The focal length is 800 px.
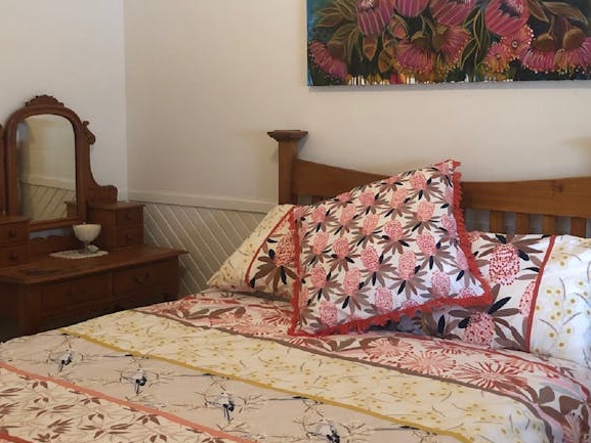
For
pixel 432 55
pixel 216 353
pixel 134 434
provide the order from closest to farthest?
pixel 134 434, pixel 216 353, pixel 432 55

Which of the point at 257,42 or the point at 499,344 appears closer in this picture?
the point at 499,344

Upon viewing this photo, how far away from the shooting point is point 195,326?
2.58 metres

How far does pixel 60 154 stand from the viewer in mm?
3448

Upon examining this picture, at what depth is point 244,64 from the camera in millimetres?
3352

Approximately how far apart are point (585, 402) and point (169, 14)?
243 centimetres

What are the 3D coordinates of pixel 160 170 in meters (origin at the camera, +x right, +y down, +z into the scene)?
(-0.63, -0.24, 3.72)

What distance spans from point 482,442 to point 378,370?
0.46m

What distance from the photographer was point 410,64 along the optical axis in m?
2.82

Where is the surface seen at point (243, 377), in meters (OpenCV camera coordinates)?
(-0.14, 0.41, 2.12)

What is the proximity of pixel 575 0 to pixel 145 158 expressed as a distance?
2086mm

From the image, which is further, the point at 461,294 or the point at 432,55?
the point at 432,55

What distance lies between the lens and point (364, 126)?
302cm

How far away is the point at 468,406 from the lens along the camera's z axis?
6.19ft

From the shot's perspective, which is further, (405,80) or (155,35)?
(155,35)

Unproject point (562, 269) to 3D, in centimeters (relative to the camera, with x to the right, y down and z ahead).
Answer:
(78, 14, 231)

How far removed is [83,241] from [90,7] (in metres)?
1.05

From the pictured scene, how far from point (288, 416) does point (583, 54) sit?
147 centimetres

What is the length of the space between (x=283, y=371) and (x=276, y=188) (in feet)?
4.19

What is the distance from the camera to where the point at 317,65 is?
3.08 m

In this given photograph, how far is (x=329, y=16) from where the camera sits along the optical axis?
3.01m

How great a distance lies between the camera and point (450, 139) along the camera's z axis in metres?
2.81

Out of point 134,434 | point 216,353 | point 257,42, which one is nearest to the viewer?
point 134,434
